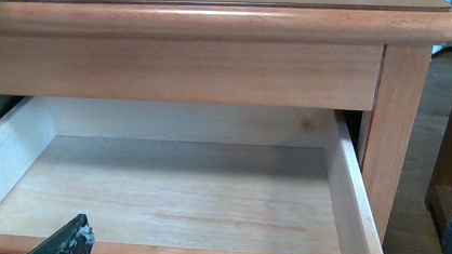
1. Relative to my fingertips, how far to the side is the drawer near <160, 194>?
left by 7.5 centimeters
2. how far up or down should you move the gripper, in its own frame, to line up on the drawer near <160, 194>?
down by 21.5 centimeters
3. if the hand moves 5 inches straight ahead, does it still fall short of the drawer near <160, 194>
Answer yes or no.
yes
